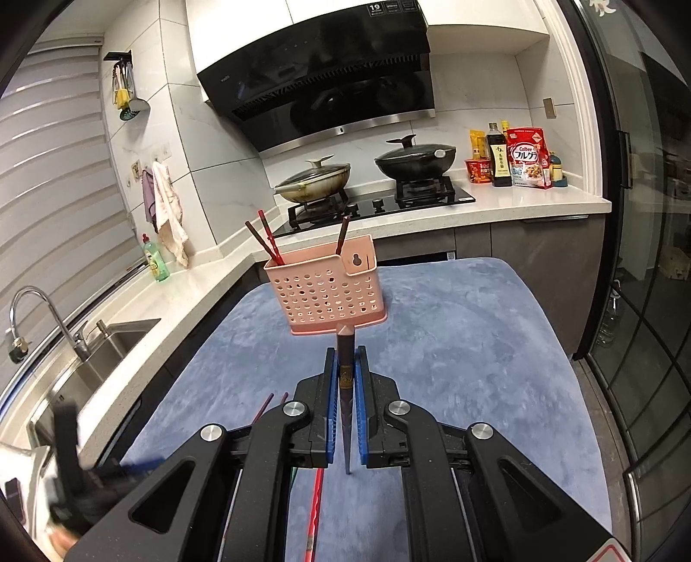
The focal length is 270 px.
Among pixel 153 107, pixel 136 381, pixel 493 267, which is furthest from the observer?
pixel 153 107

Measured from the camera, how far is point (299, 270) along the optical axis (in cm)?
42.6

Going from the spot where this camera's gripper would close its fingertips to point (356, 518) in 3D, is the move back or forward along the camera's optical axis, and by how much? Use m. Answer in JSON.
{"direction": "forward", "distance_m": 0.068}

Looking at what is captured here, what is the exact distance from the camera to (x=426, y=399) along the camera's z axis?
0.310 m

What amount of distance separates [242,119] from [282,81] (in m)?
0.306

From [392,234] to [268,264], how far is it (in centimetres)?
43.7

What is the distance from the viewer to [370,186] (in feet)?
4.101

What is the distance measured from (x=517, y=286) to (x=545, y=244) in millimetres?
438

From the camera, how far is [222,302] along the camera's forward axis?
2.362 feet

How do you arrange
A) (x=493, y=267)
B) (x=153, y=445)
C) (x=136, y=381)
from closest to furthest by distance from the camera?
(x=153, y=445)
(x=136, y=381)
(x=493, y=267)

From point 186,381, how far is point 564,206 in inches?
43.94

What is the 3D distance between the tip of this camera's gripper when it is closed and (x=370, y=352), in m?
0.292

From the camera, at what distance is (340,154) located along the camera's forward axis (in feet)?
3.948

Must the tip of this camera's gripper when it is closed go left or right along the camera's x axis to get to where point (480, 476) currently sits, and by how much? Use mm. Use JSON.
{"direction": "right", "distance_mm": 31}

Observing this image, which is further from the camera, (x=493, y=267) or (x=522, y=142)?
(x=522, y=142)

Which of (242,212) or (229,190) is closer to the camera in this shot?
(229,190)

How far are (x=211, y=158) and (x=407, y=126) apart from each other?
888mm

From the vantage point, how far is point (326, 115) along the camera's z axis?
1.018 metres

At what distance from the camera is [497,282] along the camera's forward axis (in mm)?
477

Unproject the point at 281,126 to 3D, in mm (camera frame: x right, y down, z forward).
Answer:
(-307, -766, 1059)

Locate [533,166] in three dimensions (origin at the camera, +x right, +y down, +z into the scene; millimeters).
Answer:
(730, -487, 776)

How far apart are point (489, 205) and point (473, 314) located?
1.535 feet

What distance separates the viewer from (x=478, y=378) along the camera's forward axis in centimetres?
31.2

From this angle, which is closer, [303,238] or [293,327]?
[293,327]

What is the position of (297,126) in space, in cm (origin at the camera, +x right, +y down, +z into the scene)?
(-23.2, -76.3, 106.0)

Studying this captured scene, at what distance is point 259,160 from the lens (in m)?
1.245

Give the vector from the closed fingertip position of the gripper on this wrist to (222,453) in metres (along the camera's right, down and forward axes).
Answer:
(-0.034, 0.006, -0.075)
